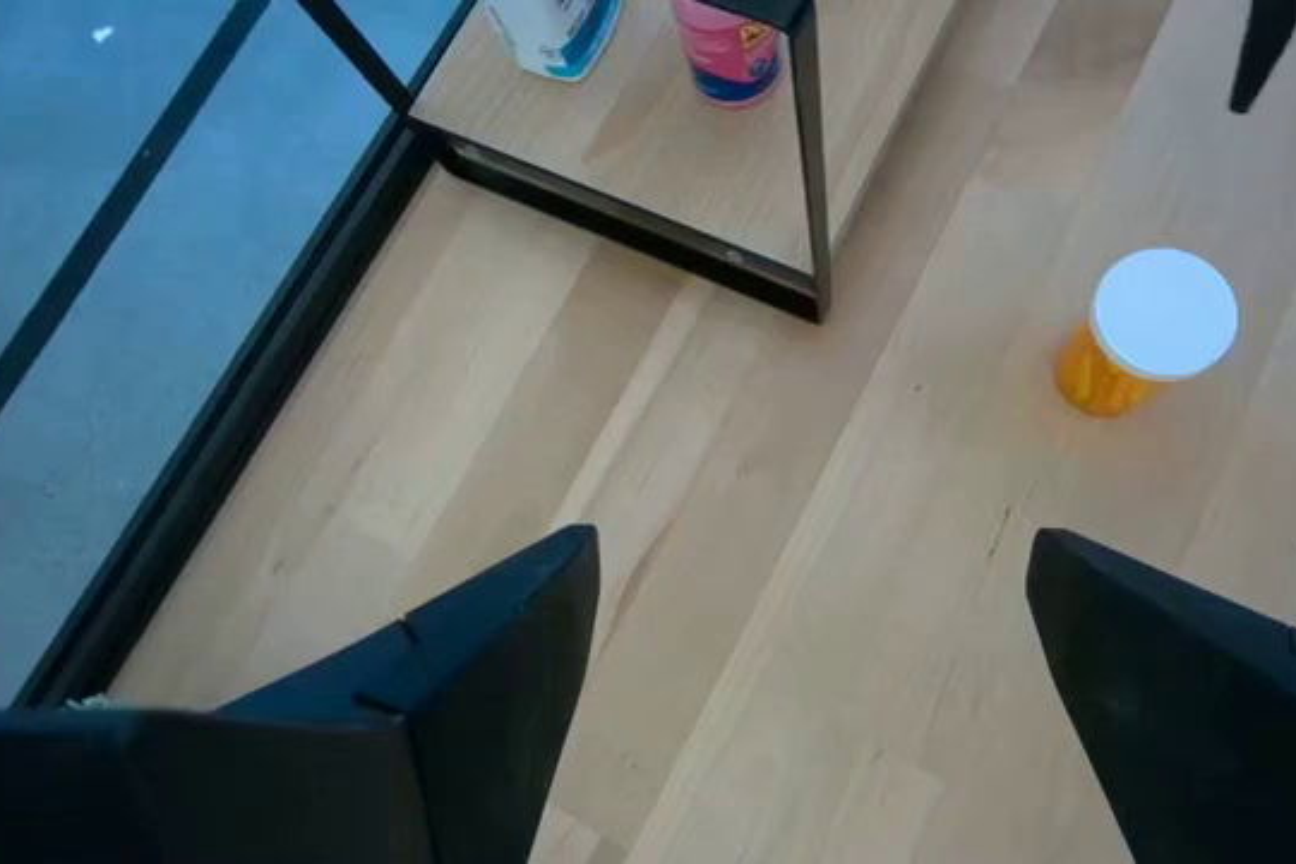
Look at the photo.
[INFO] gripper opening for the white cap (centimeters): 4.6
